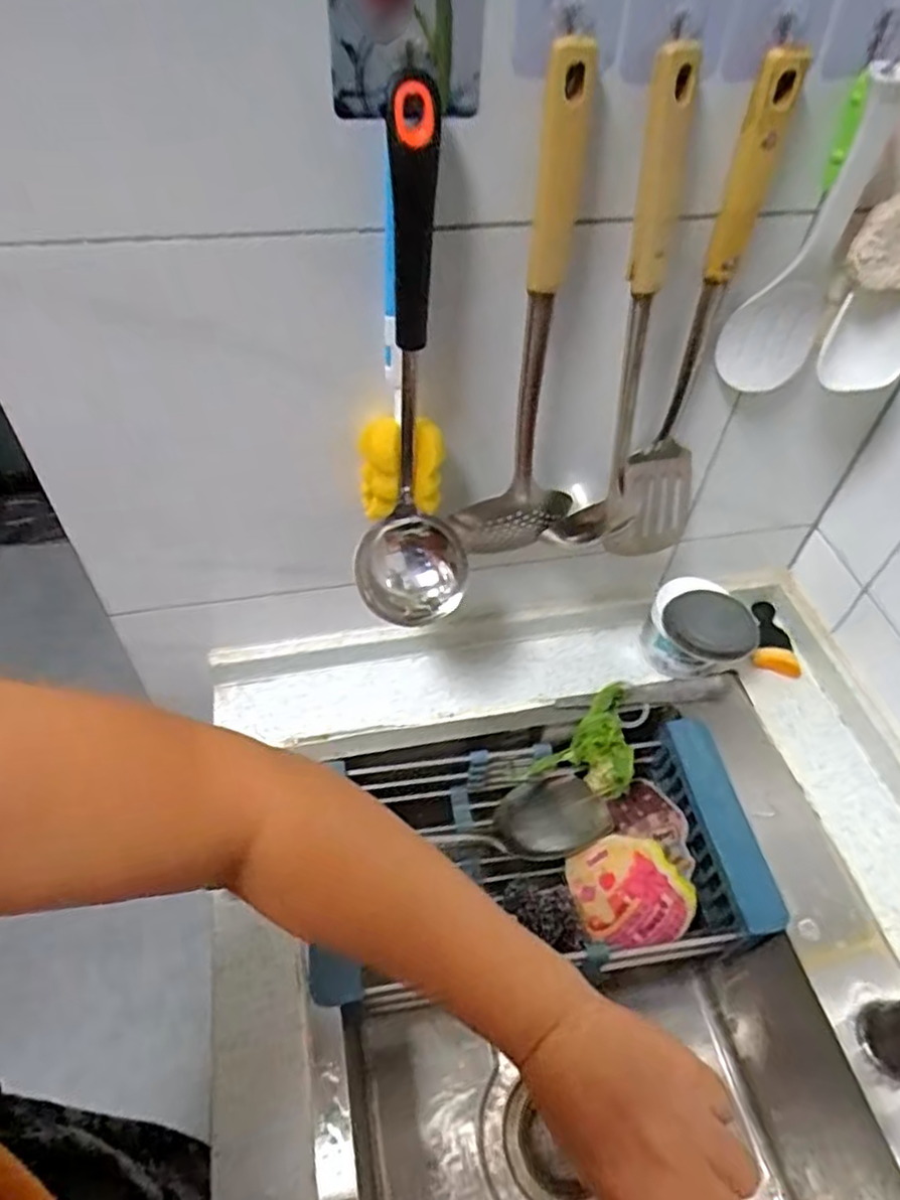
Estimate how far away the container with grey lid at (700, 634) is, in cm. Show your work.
Endpoints: (640, 634), (759, 634)
True size ≈ 11.6 cm
Size in pixels = 759 − 640 = 119 px
Focal length ≈ 710 px
Depth = focal length × true size ÷ size in pixels = 710 × 11.6 ÷ 119 = 69.2 cm
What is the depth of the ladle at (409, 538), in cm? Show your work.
Endpoints: (412, 71), (409, 626)
True size ≈ 35.0 cm
Size in pixels = √((412 − 409)² + (626 − 71)²) = 555 px
Depth = focal length × true size ÷ size in pixels = 710 × 35.0 ÷ 555 = 44.8 cm
